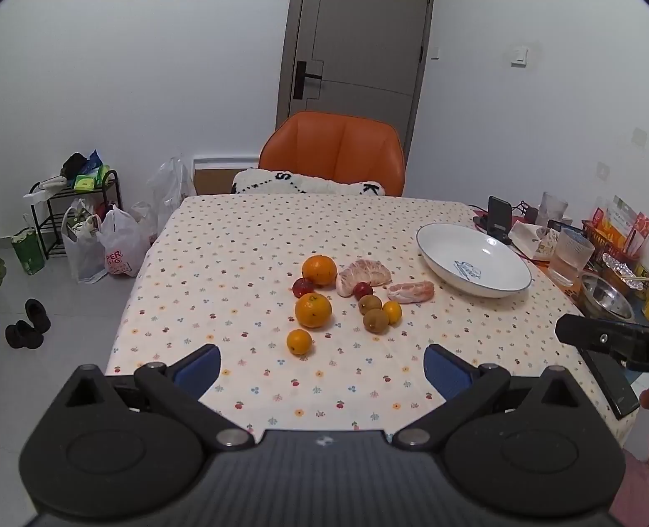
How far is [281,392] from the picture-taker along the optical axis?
0.845 feet

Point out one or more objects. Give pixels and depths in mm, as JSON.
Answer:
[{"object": "small orange", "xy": [298, 341], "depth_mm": 291}, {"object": "smaller", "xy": [411, 291], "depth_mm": 380}, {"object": "table", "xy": [472, 328], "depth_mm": 358}, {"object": "small yellow citrus", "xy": [392, 312], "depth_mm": 347}, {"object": "orange chair", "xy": [333, 152], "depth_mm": 994}, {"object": "larger", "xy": [362, 274], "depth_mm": 409}]

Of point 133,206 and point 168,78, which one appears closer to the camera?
point 168,78

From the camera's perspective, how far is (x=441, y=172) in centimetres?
160.9

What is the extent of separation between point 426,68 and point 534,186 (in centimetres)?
114.4

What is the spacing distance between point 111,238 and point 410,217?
4.567ft

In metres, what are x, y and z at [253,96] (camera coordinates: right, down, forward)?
(-0.405, -0.961, 1.564)

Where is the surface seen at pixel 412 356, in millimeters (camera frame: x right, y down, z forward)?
(94, 99, 310)

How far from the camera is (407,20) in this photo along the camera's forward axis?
4.719 feet

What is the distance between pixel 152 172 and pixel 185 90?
53.6 centimetres

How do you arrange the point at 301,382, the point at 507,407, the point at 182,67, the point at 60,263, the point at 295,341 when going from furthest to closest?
the point at 60,263 → the point at 182,67 → the point at 295,341 → the point at 301,382 → the point at 507,407

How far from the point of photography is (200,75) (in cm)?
140.6

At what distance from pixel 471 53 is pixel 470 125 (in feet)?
1.359

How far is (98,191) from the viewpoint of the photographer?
54.71 inches

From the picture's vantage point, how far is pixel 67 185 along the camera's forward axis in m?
1.326

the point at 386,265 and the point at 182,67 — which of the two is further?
the point at 182,67

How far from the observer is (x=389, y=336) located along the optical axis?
1.098 ft

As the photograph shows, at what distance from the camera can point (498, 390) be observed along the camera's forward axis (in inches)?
2.92
